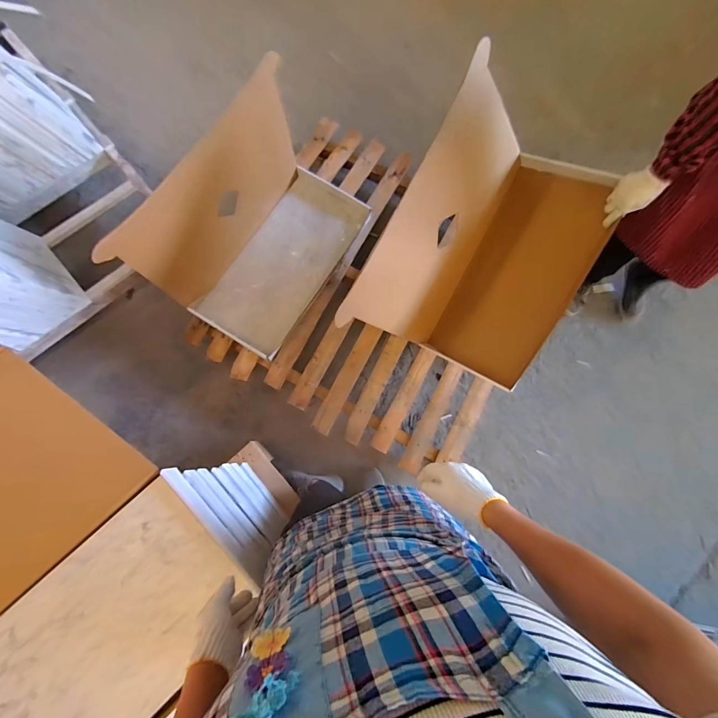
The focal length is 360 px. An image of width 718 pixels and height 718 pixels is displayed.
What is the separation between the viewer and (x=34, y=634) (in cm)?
64.9

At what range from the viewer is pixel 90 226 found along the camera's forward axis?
130.1cm

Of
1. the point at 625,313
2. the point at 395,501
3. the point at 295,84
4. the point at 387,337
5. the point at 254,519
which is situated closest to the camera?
the point at 395,501

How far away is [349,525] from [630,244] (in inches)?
47.60

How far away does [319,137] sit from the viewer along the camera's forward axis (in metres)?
1.40

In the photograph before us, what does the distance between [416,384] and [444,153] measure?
0.67 metres

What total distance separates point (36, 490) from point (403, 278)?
108.4cm

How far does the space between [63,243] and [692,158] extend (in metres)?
1.82

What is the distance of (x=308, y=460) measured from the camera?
116.7 centimetres

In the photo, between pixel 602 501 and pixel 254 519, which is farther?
pixel 602 501

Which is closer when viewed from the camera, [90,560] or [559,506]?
[90,560]

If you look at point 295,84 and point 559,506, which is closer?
point 559,506

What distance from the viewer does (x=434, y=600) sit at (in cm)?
21.2

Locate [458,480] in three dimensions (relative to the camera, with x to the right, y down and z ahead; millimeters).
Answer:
(150, 183, 536)

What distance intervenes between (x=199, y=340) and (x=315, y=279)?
43.7cm

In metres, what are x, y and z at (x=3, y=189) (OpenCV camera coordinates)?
(-1.138, -0.543, 1.164)

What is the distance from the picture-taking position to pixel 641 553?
1221 millimetres

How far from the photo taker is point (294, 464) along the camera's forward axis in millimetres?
1197

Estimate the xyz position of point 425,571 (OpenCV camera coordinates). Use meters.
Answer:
(0.048, 0.154, 0.258)

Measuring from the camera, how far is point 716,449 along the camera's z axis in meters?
1.31

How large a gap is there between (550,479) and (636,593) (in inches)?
42.25

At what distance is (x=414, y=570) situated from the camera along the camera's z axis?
0.27 meters

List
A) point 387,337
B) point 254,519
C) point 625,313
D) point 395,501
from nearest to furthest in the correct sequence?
point 395,501 → point 254,519 → point 387,337 → point 625,313
